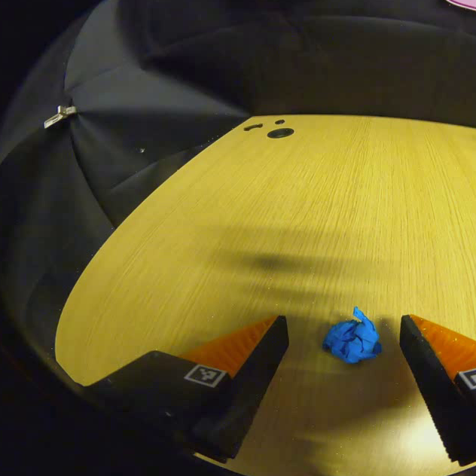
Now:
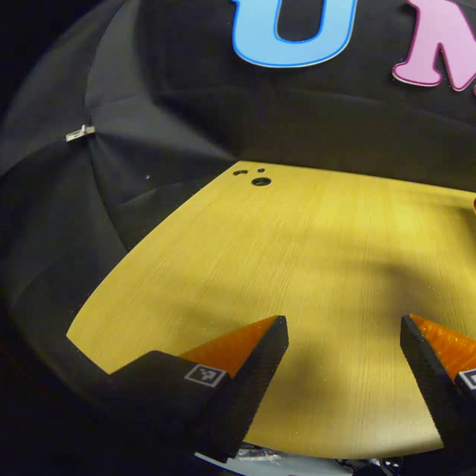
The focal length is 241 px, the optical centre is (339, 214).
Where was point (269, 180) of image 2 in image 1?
[291, 130]
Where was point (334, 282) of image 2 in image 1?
[417, 279]
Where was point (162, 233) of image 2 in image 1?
[144, 216]
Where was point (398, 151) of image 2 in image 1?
[459, 89]
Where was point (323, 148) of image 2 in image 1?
[361, 88]
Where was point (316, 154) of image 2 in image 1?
[353, 96]
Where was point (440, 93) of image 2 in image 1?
out of view
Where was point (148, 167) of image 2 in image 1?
[141, 139]
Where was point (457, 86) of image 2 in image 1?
out of view
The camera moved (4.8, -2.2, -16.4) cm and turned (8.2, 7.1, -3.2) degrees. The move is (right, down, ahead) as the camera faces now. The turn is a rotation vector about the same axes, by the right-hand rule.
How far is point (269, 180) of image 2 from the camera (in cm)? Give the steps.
In image 1: (291, 130)
Lens distortion: too large to triangulate
Estimated depth ≈ 63.5 cm
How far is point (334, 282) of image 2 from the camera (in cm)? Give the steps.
In image 1: (417, 279)
Lens distortion: too large to triangulate
Estimated depth ≈ 35.5 cm
